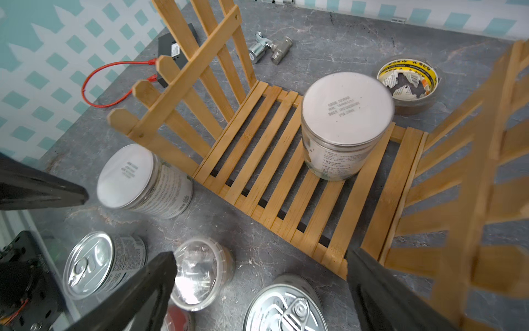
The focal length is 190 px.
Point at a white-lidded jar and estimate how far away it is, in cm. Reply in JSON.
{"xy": [343, 114], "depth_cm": 18.4}
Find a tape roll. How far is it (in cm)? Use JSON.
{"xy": [407, 80], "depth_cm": 30.4}
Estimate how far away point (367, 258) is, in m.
0.081
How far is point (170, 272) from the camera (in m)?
0.094
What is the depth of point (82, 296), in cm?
23.5
